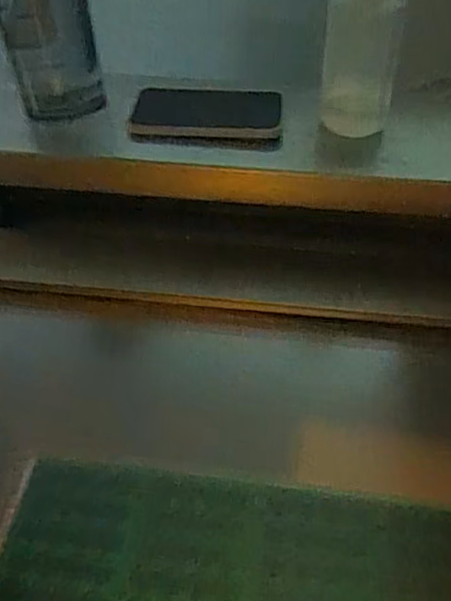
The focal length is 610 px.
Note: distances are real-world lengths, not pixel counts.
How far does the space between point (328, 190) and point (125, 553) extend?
0.36 metres

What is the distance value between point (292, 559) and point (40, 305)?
1.161ft

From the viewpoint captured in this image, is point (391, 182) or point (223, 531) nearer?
point (223, 531)

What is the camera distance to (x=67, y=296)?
2.101 ft

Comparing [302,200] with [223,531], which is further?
[302,200]

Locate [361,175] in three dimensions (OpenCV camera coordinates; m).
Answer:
(0.134, -0.123, 0.585)

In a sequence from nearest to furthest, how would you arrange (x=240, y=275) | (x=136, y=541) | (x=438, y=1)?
(x=136, y=541)
(x=438, y=1)
(x=240, y=275)

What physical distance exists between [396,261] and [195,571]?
0.38 meters

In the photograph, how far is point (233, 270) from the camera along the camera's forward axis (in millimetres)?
706

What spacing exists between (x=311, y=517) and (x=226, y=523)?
0.217 feet

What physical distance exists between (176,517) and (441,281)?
387 millimetres

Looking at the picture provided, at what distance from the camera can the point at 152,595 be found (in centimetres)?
46.4

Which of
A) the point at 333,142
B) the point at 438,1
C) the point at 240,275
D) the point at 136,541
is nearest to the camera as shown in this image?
the point at 136,541

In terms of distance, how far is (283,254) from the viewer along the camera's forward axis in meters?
0.69

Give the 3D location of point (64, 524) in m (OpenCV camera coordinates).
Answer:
(-0.121, 0.168, 0.488)

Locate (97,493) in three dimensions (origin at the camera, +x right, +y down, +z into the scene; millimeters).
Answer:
(-99, 149, 500)

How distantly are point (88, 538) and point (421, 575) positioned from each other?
0.812 feet

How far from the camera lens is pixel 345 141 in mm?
613

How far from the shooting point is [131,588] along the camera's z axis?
1.532 ft

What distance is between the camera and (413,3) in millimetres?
540

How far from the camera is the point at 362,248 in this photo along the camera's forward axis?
671mm

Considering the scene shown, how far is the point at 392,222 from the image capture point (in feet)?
2.16
